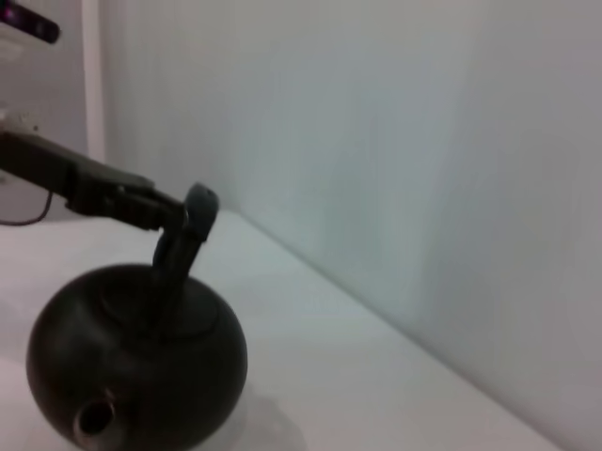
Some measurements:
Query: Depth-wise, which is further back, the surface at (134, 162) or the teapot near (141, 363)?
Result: surface at (134, 162)
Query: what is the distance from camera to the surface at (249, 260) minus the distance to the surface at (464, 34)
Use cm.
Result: 23.8
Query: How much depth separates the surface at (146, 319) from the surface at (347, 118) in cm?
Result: 28.1
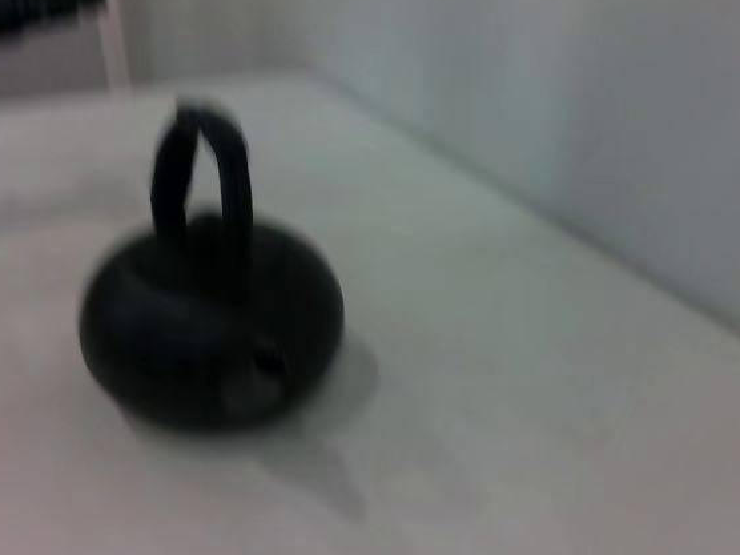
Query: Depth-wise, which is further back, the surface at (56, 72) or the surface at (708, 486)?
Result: surface at (56, 72)
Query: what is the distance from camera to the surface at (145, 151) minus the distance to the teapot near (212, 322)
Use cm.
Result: 33.8
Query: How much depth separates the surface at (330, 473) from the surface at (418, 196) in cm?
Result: 24.0
